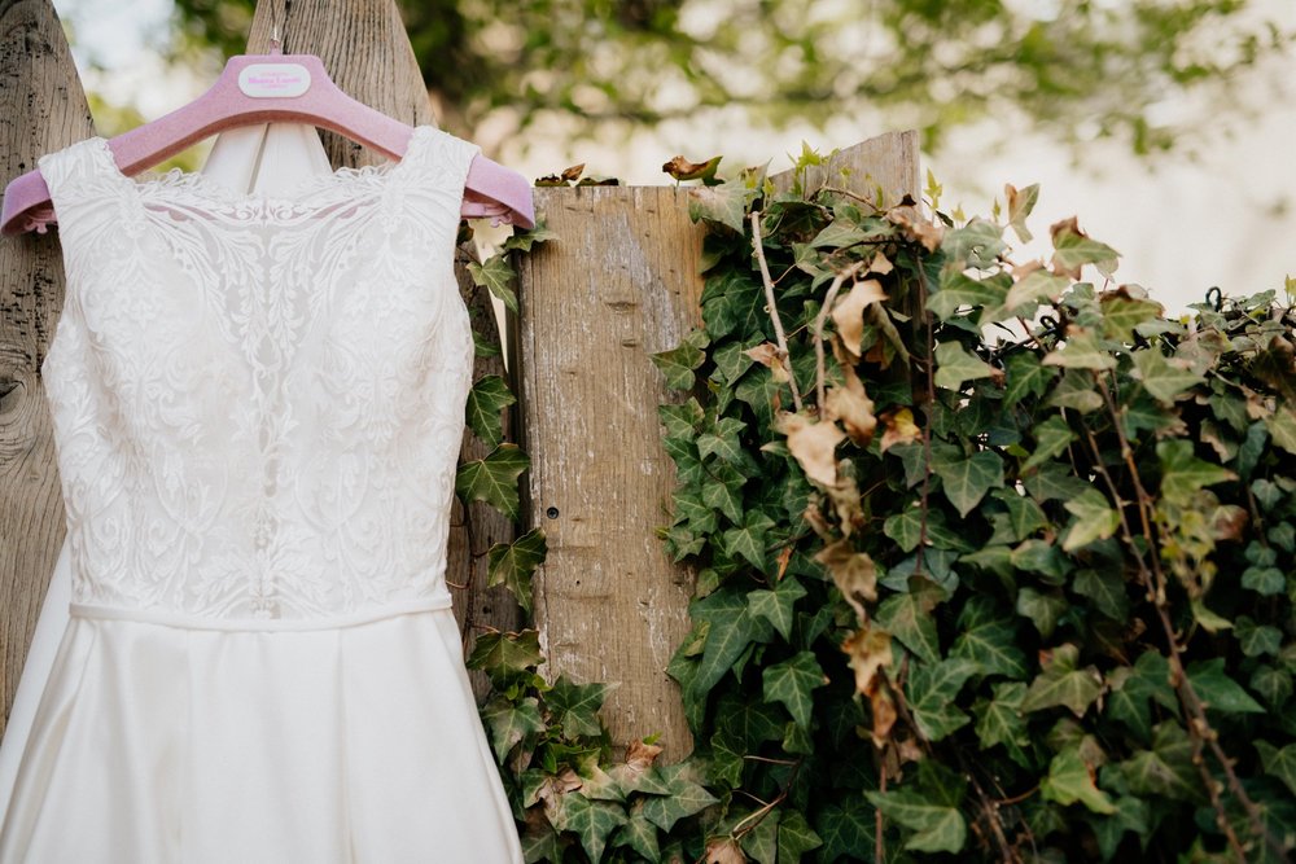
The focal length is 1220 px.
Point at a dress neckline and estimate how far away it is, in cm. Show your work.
Position in the image: (253, 197)
Endpoints: (115, 179), (442, 132)
Apparent size = sqrt((442 - 115)^2 + (179 - 132)^2) = 330 px
Physical size ≈ 26.0 cm
Depth = focal length * physical size / apparent size = 1220 * 26.0 / 330 = 96.1 cm
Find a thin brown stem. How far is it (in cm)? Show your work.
Position in the image: (773, 303)
Endpoints: (752, 215), (798, 409)
Apparent size = sqrt((798 - 752)^2 + (409 - 215)^2) = 199 px
Physical size ≈ 16.3 cm
Depth = focal length * physical size / apparent size = 1220 * 16.3 / 199 = 99.9 cm
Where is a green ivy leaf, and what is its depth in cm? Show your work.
Position in the image: (725, 634)
Endpoints: (705, 692), (740, 591)
Apparent size = sqrt((740 - 705)^2 + (692 - 591)^2) = 107 px
Physical size ≈ 8.5 cm
Depth = focal length * physical size / apparent size = 1220 * 8.5 / 107 = 96.9 cm
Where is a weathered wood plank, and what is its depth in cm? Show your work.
Position in the image: (617, 422)
Endpoints: (612, 733), (664, 189)
Apparent size = sqrt((664 - 612)^2 + (733 - 189)^2) = 546 px
Physical size ≈ 48.3 cm
Depth = focal length * physical size / apparent size = 1220 * 48.3 / 546 = 107.9 cm
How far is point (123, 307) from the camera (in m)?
0.902
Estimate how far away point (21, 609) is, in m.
1.107
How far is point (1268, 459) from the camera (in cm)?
88.0
